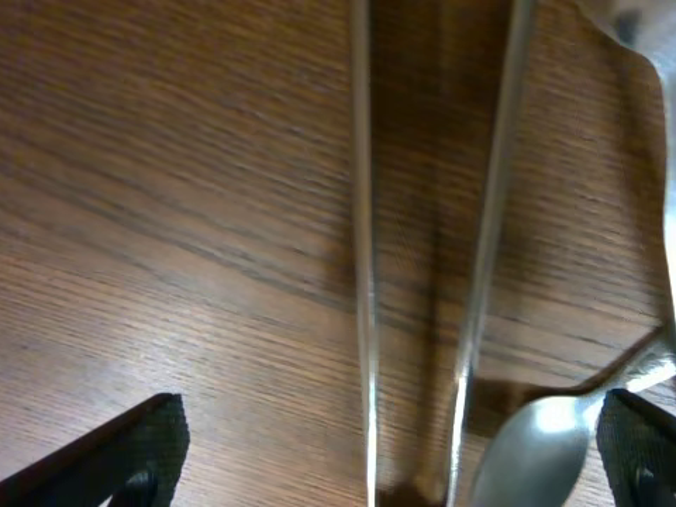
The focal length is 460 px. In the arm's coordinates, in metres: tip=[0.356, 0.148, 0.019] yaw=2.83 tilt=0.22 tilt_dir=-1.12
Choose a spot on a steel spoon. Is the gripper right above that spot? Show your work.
Steel spoon: at (530, 466)
Going straight down, the gripper lands at: (410, 347)
Offset right in the picture ≈ 0.035 m
Offset up in the picture ≈ -0.034 m
Picture right, in the arm's axes = (cos(yaw), sin(yaw)) = (cos(2.83), sin(2.83)) = (-0.952, 0.307)
Picture up, in the arm's axes = (-sin(yaw), cos(yaw)) = (-0.307, -0.952)
Move = offset right × picture right + offset up × picture up = 0.035 × (-0.952, 0.307) + (-0.034) × (-0.307, -0.952) = (-0.023, 0.043) m
New position = tip + move = (0.356, 0.148) + (-0.023, 0.043) = (0.333, 0.191) m
Distance to move = √((-0.023)² + 0.043²) = 0.049 m
Lined up (within 0.02 m)? 0.049 ≥ 0.02, so no
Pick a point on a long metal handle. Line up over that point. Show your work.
Long metal handle: at (493, 190)
Going straight down, the gripper lands at: (410, 347)
Offset right in the picture ≈ 0.020 m
Offset up in the picture ≈ 0.043 m
Picture right, in the arm's axes = (cos(yaw), sin(yaw)) = (cos(2.83), sin(2.83)) = (-0.952, 0.307)
Picture up, in the arm's axes = (-sin(yaw), cos(yaw)) = (-0.307, -0.952)
Move = offset right × picture right + offset up × picture up = 0.020 × (-0.952, 0.307) + 0.043 × (-0.307, -0.952) = (-0.032, -0.035) m
New position = tip + move = (0.356, 0.148) + (-0.032, -0.035) = (0.324, 0.113) m
Distance to move = √((-0.032)² + (-0.035)²) = 0.047 m
Lined up to begin with (within 0.02 m)? 0.047 ≥ 0.02, so no
